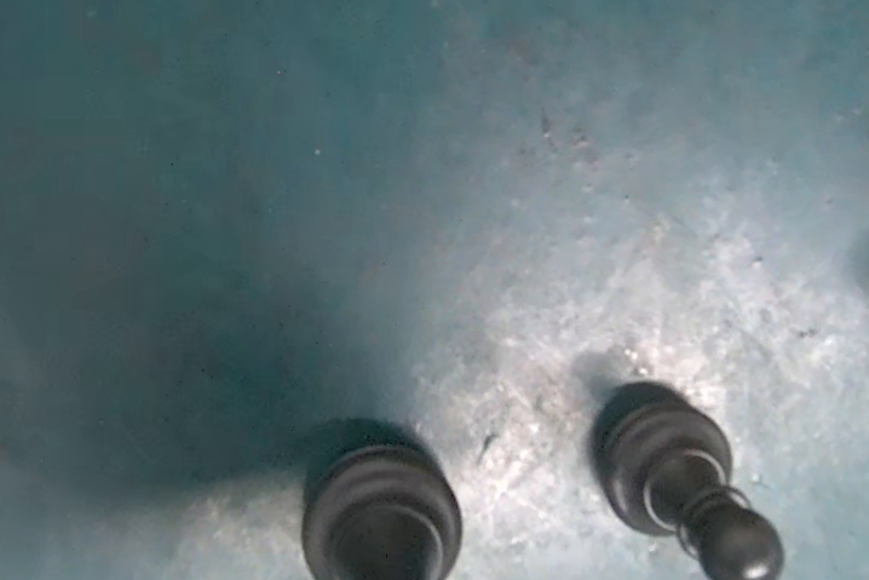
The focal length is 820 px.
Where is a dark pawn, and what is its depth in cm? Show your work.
Location: (665, 459)
Opposite edges: (600, 420), (783, 557)
Span in the image = √((783 - 600)² + (557 - 420)²) = 229 px
Actual span ≈ 3.3 cm
Distance from the camera = focal length × actual span / span in the image = 820 × 3.3 / 229 = 11.8 cm
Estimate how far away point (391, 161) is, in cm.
12.1
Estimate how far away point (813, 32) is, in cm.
12.3
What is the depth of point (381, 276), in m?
0.124
